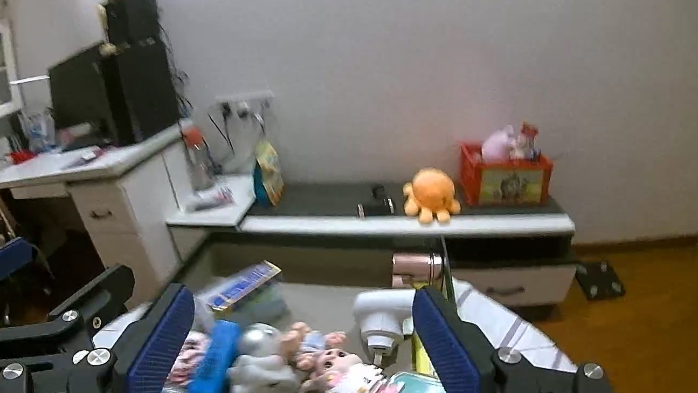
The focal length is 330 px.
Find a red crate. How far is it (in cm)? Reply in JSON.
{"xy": [497, 181], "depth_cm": 99.7}
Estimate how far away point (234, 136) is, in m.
1.36
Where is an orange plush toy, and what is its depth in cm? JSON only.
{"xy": [429, 194], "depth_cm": 99.3}
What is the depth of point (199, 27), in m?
1.19
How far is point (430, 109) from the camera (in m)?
1.14
